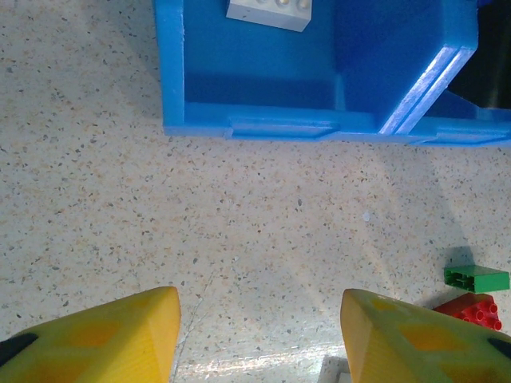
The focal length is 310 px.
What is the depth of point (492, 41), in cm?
16.7
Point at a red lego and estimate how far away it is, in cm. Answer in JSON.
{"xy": [477, 309], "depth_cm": 27.3}
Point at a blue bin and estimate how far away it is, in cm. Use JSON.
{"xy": [366, 75], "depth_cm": 22.8}
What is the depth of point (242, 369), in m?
0.241
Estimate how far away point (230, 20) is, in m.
0.243
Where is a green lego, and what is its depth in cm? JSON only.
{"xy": [477, 279], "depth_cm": 26.1}
